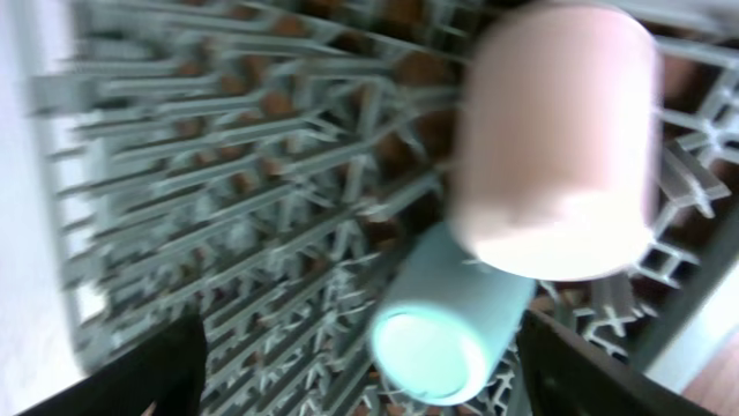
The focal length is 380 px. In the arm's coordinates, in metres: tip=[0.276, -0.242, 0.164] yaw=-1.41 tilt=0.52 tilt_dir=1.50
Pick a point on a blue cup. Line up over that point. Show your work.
Blue cup: pixel (445, 306)
Where the gripper would land: (494, 194)
Offset right in the image ≈ 0.000 m
Offset up in the image ≈ -0.027 m
Image right, in the arm's axes = (cos(yaw), sin(yaw)) = (cos(-1.41), sin(-1.41)) = (0.160, -0.987)
Image up, in the arm's axes = (-sin(yaw), cos(yaw)) = (0.987, 0.160)
Move = offset right * image right + offset up * image up = 0.000 * (0.160, -0.987) + (-0.027) * (0.987, 0.160) = (-0.027, -0.004) m
Target = tip + move = (0.276, -0.242) + (-0.027, -0.004) = (0.249, -0.246) m
Distance to move = sqrt((-0.027)^2 + (-0.004)^2) = 0.027 m
Already lined up (within 0.02 m)? 0.027 >= 0.02, so no
